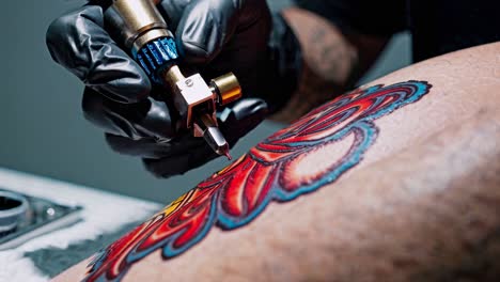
closer to camera (the point at (20,239) vs the point at (126,71)): the point at (126,71)
the point at (104,13) vs the point at (111,232) farther: the point at (111,232)
the point at (126,71) / the blue machine component at (157,57) distance: 28 millimetres
distance from camera to the blue machine component at (157,57): 602 millimetres
